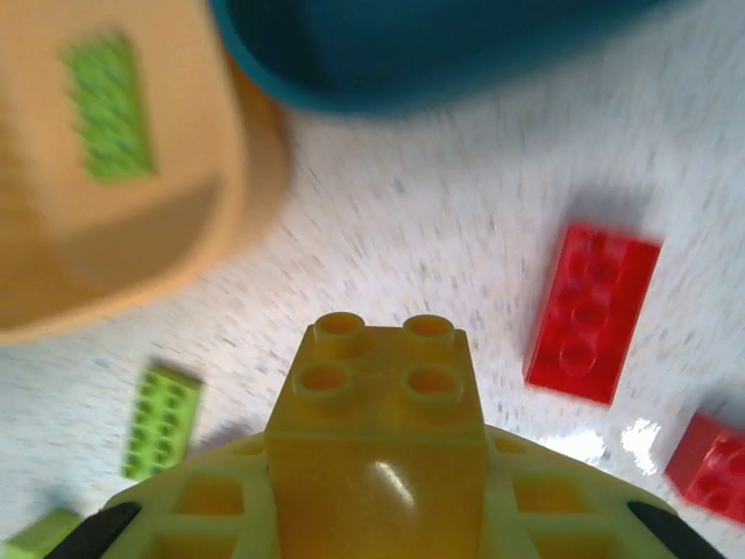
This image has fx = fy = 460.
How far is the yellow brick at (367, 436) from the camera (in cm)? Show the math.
True span ≈ 2.8 cm
Endpoints: (265, 436), (483, 436)
Span in the image = 483 - 265 = 218 px
Depth = focal length × true span / span in the image = 460 × 2.8 / 218 = 5.9 cm
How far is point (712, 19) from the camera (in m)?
0.164
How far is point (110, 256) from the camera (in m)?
0.234
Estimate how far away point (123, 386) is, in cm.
24.7
